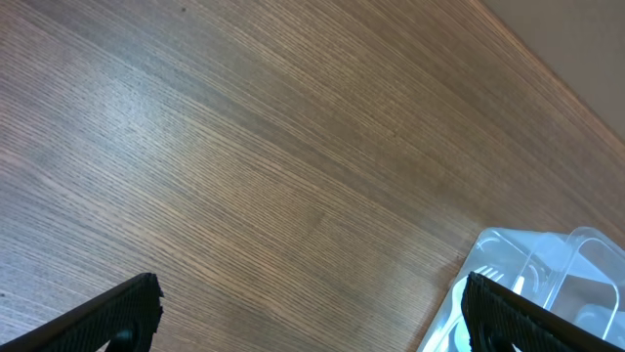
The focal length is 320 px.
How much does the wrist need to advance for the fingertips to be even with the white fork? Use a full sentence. Projected onto the approach axis, the distance from the fingertips to the white fork comes to 14.2 centimeters.
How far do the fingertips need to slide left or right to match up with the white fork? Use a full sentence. The left-right offset of the white fork with respect to the end effector is 12.7 centimeters right.
